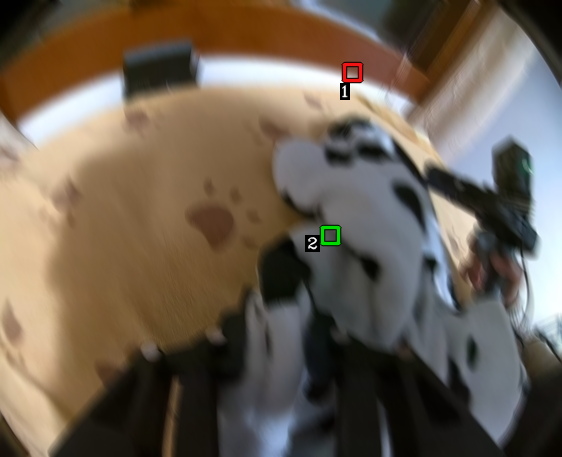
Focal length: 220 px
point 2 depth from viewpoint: 5.8 inches
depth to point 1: 13.8 inches
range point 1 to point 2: 17.3 inches
